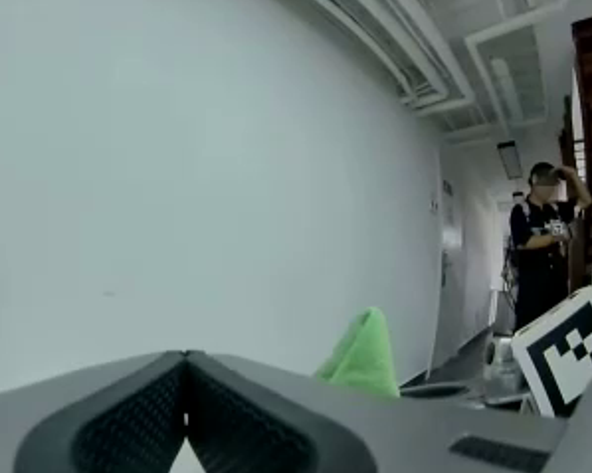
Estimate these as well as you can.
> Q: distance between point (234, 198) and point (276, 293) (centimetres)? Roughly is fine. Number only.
42
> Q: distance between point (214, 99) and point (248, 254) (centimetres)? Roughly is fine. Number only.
61
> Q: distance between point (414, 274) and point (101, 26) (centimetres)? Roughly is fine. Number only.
243
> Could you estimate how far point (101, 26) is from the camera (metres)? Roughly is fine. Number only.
0.70
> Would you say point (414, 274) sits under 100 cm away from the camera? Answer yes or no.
no
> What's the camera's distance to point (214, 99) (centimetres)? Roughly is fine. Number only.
104
